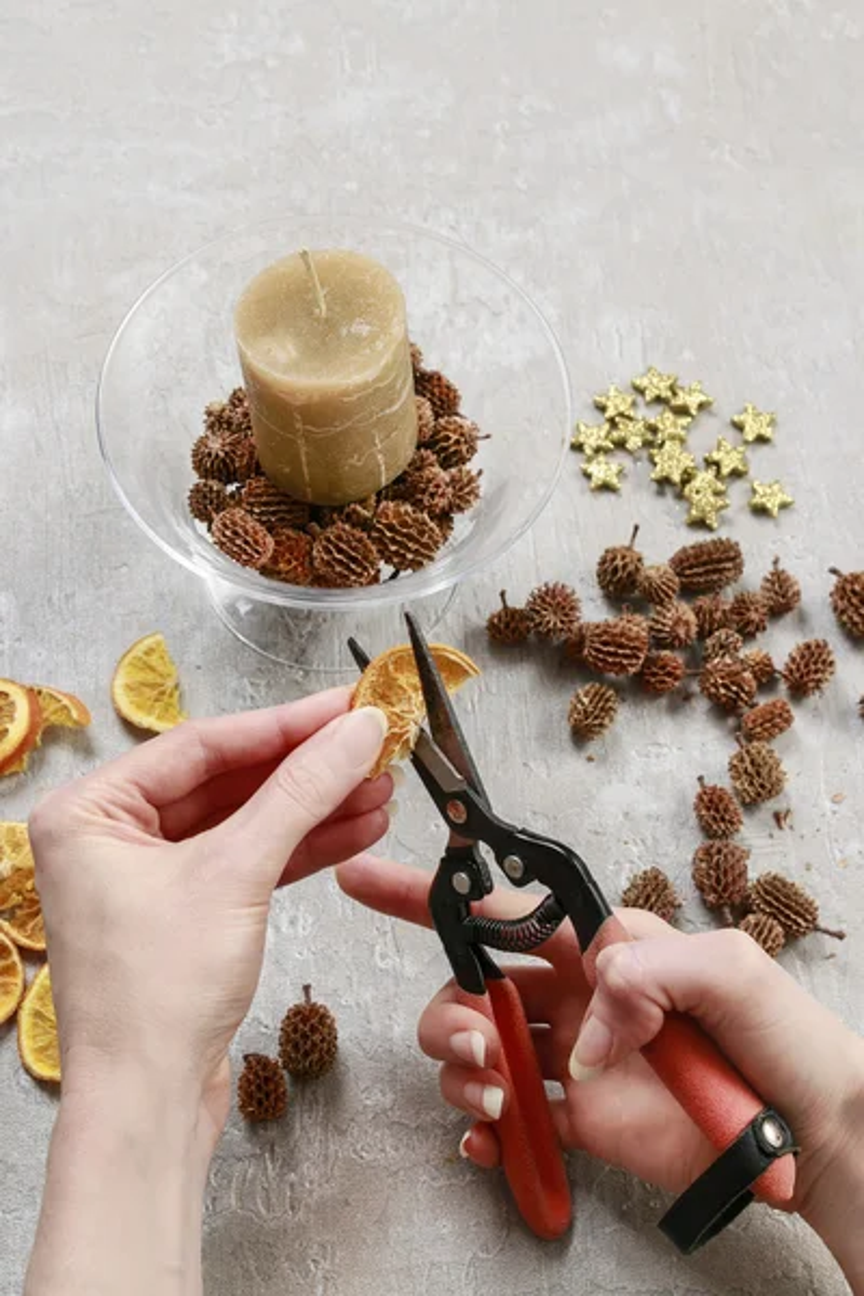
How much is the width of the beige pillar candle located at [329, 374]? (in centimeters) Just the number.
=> 6.0
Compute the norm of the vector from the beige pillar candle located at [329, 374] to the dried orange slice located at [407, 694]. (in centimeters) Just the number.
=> 13.2
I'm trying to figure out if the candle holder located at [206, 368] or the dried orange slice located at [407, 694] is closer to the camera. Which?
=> dried orange slice
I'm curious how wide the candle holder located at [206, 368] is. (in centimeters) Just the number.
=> 18.5
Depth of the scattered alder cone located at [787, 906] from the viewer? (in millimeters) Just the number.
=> 852
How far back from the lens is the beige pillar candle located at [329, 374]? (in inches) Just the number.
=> 32.8
